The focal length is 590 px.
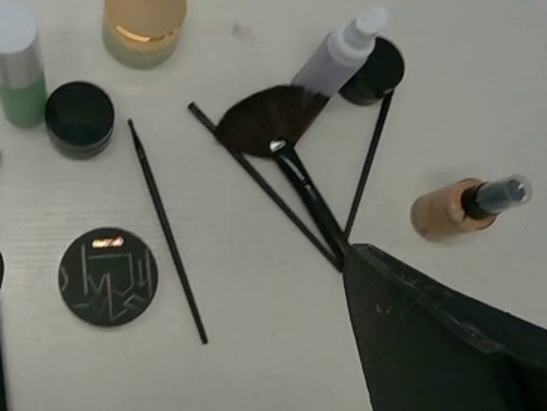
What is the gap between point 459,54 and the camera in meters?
0.504

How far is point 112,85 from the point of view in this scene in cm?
40.3

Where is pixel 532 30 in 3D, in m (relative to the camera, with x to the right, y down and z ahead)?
(0.224, -0.153, 0.534)

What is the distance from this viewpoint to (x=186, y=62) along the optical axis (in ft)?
1.394

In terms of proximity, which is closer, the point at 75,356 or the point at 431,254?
the point at 75,356

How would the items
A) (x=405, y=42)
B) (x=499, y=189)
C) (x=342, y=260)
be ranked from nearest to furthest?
(x=499, y=189)
(x=342, y=260)
(x=405, y=42)

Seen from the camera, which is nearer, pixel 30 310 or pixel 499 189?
pixel 30 310

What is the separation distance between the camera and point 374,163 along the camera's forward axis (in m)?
0.456

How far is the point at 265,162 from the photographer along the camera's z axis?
0.428m

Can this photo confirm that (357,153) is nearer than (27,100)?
No

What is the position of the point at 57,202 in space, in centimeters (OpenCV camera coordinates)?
(-14.3, -0.2, 37.4)

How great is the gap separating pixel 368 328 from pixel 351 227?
0.303 metres

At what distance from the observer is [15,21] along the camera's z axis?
0.276 metres

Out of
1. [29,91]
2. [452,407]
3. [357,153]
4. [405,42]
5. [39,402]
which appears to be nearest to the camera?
[452,407]

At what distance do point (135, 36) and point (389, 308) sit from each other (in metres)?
0.301

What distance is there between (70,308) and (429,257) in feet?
0.861

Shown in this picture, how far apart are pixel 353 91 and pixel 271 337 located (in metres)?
0.190

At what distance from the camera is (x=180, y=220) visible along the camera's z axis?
15.69 inches

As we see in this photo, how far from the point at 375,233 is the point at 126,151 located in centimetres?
19.1

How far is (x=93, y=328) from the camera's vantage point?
36.6 centimetres

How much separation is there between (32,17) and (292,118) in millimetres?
203

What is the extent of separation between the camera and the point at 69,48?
0.399 metres

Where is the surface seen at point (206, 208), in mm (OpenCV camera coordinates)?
(-47, 2, 407)
